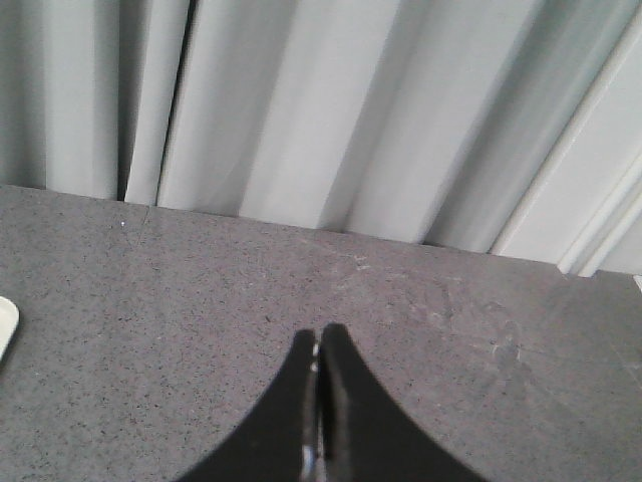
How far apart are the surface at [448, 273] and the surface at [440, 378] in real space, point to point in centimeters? 20.6
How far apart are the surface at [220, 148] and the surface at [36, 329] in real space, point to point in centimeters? 31.1
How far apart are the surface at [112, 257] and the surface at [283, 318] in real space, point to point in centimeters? 22.0
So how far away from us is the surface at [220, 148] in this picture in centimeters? 67.2
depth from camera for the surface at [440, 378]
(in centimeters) 58.5
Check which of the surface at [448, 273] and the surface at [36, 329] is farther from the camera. surface at [448, 273]
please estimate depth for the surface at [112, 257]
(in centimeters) 60.2
